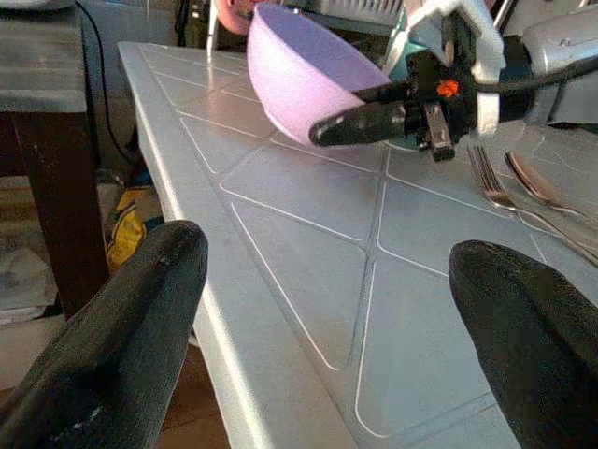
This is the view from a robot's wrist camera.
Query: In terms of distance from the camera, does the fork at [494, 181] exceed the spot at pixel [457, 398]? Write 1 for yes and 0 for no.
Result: 1
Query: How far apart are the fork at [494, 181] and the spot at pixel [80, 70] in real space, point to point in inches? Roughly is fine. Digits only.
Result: 18
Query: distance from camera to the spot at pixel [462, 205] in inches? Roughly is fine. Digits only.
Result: 11
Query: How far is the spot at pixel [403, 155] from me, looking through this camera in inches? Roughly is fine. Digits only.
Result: 14
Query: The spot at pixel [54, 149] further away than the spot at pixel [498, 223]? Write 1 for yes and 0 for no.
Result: 1
